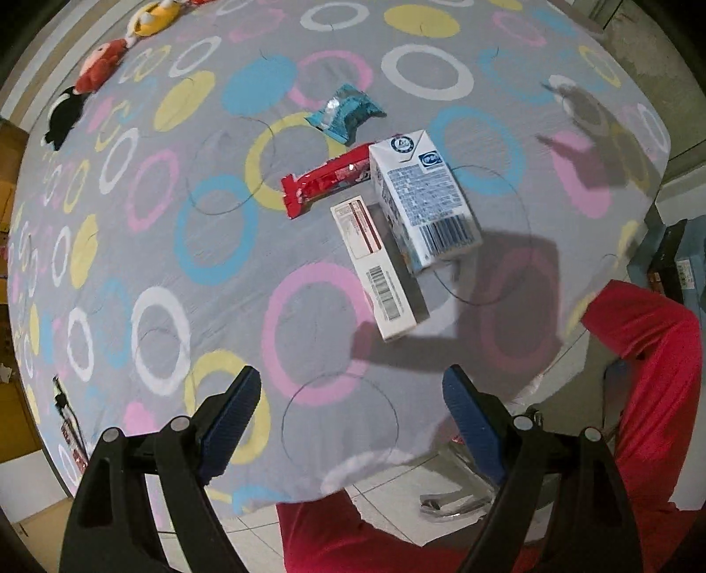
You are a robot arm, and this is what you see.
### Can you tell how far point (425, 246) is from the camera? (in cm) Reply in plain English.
From the viewpoint of this photo, point (425, 246) is 14.2 centimeters away.

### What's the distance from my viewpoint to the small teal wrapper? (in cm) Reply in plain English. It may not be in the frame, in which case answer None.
The estimated depth of the small teal wrapper from the camera is 19.9 centimeters.

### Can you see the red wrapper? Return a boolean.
True

